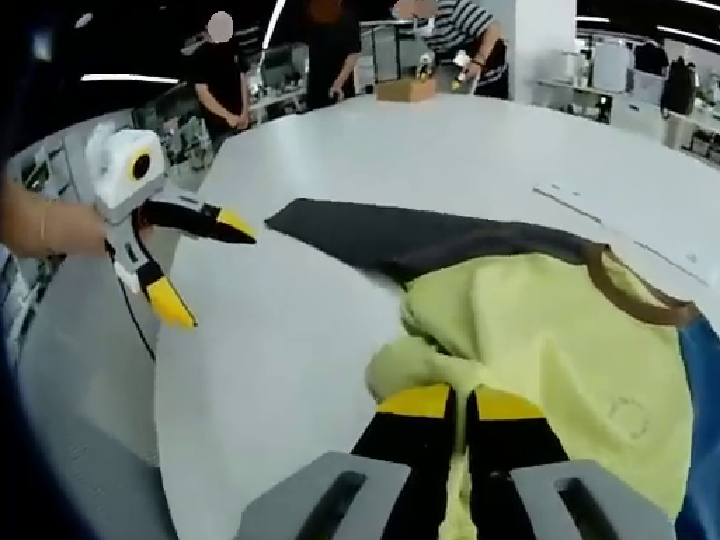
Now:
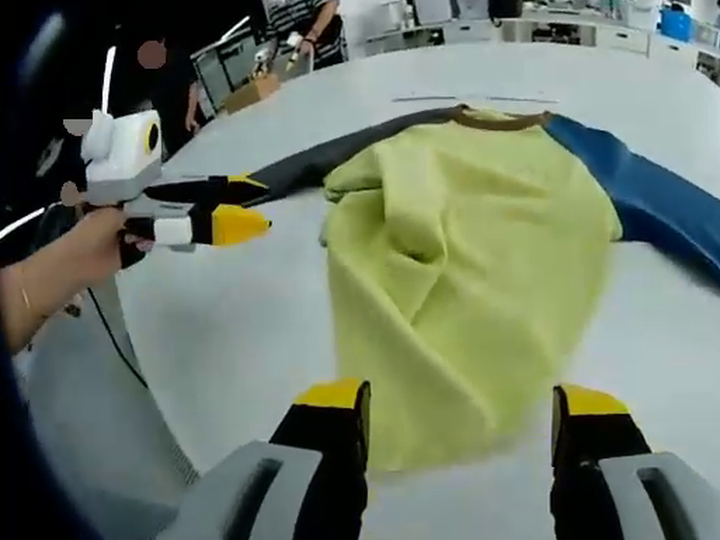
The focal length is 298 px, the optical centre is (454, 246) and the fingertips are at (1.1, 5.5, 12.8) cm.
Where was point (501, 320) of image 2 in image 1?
out of view
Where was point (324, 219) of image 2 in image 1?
[381, 349]
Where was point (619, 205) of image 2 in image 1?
[685, 504]
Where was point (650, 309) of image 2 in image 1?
out of view
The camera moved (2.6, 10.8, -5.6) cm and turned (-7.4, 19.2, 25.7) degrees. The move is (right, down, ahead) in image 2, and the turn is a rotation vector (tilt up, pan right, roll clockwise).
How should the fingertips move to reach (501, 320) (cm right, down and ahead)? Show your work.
In image 1: out of view, so can't triangulate
Estimated depth ≈ 15.8 cm
Right of the camera = (x − centre x) × depth ÷ focal length = (501 − 454) × 15.8 ÷ 298 = 2.5 cm
Down from the camera = (y − centre y) × depth ÷ focal length = (320 − 246) × 15.8 ÷ 298 = 3.9 cm
Offset = (right, down, depth) − fingertips = (2.5, 3.9, 15.8) − (1.1, 5.5, 12.8) = (1.4, -1.6, 3.0) cm
Would closing now pinch that exact spot? no
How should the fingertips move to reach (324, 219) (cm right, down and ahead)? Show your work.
In image 1: (381, 349)
Lens distortion: small
Without the rotation = (381, 349) rotated by (7.4, -19.2, -25.7) degrees = (322, 364)
Parallax in y = 364 − 219 = 145 px
Pixels from centre = 364 − 246 = 118 px
Depth = (focal length × move down − pixels from centre × move ahead) ÷ parallax = (298 × 10.8 − 118 × (-5.6)) ÷ 145 = (3218.4 − (-660.8)) ÷ 145 = 3879.2 ÷ 145 = 26.8 cm
Right of the camera ≈ -12.5 cm
Down from the camera ≈ -2.6 cm
Offset = (right, down, depth) − fingertips = (-12.5, -2.6, 26.8) − (1.1, 5.5, 12.8) = (-13.6, -8.1, 14.0) cm
Would closing now pinch that exact spot? no
